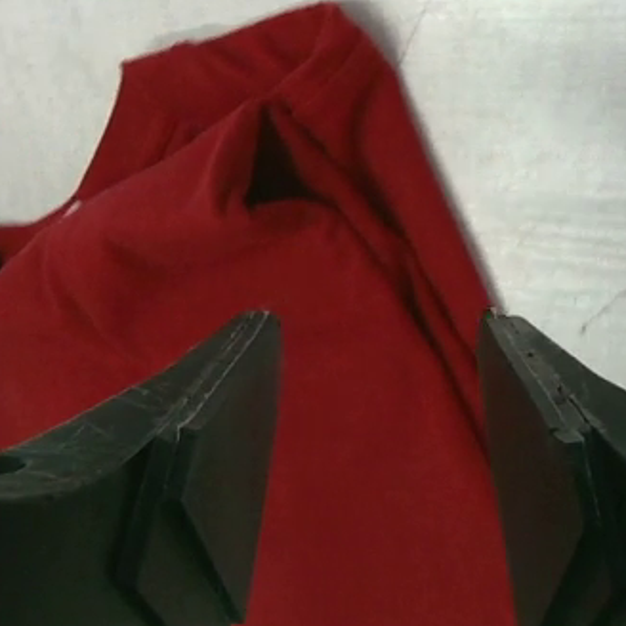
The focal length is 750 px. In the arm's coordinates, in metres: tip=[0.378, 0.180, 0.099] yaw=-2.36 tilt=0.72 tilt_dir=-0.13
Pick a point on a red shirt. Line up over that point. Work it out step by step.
Red shirt: at (252, 266)
Spot straight below the gripper: (514, 202)
Offset right in the image ~ -0.083 m
Offset up in the image ~ -0.030 m
Image right, in the arm's axes = (cos(yaw), sin(yaw)) = (cos(-2.36), sin(-2.36)) = (-0.710, -0.704)
Image up, in the arm's axes = (-sin(yaw), cos(yaw)) = (0.704, -0.710)
Move = offset right * image right + offset up * image up = -0.083 * (-0.710, -0.704) + (-0.030) * (0.704, -0.710) = (0.038, 0.080) m
Goal = tip + move = (0.378, 0.180) + (0.038, 0.080) = (0.416, 0.260) m
Distance to move = sqrt(0.038**2 + 0.080**2) = 0.089 m
Lined up to begin with (within 0.02 m)? 0.089 >= 0.02, so no
